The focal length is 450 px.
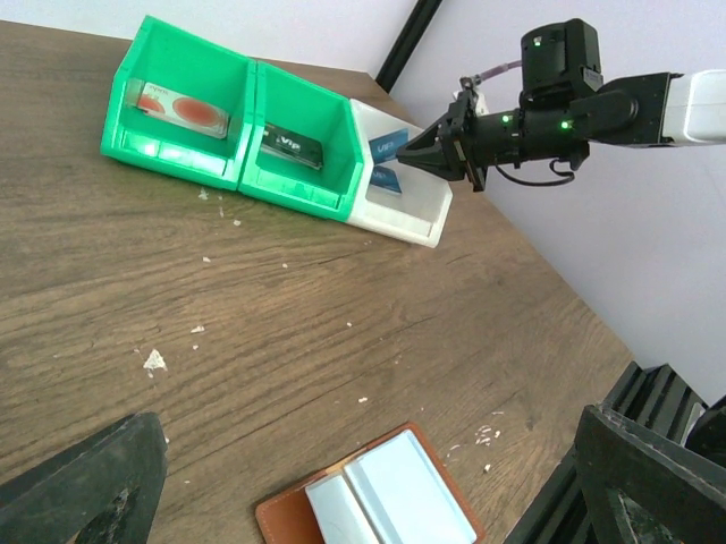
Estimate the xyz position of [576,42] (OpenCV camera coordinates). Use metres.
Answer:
(0.199, -0.222, 0.418)

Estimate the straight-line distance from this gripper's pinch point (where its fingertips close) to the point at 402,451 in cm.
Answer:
28.2

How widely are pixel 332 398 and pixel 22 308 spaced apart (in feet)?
0.757

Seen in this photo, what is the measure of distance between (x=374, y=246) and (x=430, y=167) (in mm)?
116

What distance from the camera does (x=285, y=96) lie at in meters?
0.547

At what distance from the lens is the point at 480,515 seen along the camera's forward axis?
14.34 inches

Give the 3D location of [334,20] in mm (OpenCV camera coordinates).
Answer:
(-57, -431, 745)

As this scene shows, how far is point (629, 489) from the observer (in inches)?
3.01

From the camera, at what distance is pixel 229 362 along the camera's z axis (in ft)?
1.130

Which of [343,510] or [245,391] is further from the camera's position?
[245,391]

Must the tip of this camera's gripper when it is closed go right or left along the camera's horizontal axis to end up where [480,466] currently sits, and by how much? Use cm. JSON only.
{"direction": "right", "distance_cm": 10.0}

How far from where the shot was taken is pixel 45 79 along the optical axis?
1.466 feet

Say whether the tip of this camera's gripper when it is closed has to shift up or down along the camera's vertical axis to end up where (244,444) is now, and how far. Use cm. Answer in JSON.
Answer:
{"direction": "down", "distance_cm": 8.4}

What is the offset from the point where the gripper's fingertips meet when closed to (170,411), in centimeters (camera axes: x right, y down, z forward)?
(-13.4, 5.8, 20.5)

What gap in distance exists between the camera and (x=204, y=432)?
11.90 inches

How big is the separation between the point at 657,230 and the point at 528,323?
0.271 m

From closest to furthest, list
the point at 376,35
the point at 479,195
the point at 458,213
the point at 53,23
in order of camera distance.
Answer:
the point at 53,23 < the point at 458,213 < the point at 479,195 < the point at 376,35

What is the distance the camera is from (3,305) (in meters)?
0.293

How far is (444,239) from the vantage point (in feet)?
2.021

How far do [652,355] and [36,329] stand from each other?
2.599 ft

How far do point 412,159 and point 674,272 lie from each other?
444mm

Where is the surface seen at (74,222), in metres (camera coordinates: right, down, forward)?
(-0.238, -0.043, 0.358)

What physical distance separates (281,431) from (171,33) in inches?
16.91

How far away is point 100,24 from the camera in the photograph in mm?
536

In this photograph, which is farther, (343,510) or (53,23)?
(53,23)

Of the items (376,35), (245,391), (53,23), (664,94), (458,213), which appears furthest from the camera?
(376,35)

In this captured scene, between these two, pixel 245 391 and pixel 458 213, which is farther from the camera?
pixel 458 213
